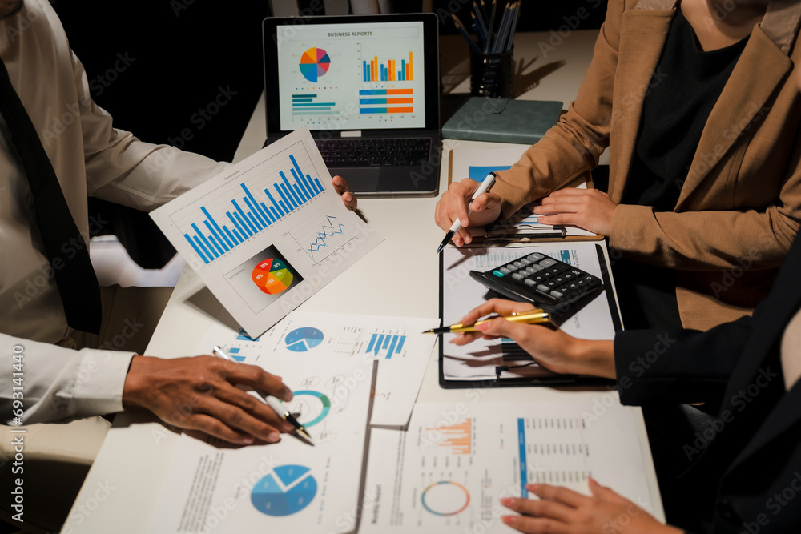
the black calculator longest dimension	17.5 cm.
width of the black clipboard	22.9 cm.
greater camera distance (the laptop, the black clipboard)	The laptop.
distance between the laptop at (360, 96) and the black clipboard at (532, 379)	69.3 cm.
